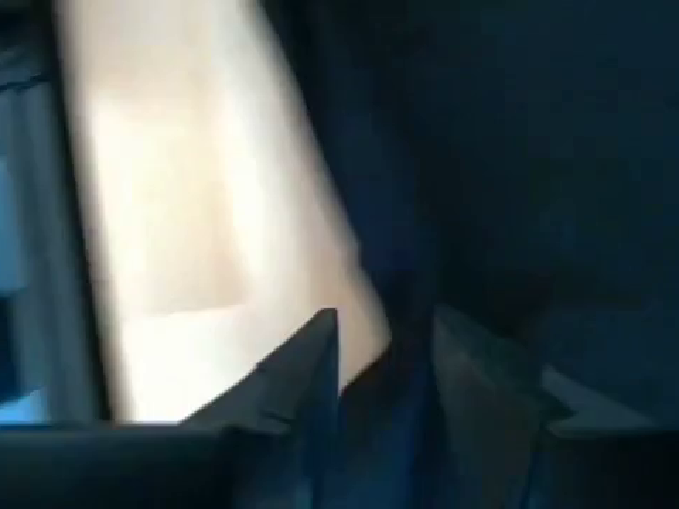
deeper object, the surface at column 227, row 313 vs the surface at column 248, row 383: The surface at column 227, row 313
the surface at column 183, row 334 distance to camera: 155 millimetres
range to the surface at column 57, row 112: 155 millimetres
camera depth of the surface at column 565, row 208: 141 millimetres
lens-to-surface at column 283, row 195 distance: 150 millimetres
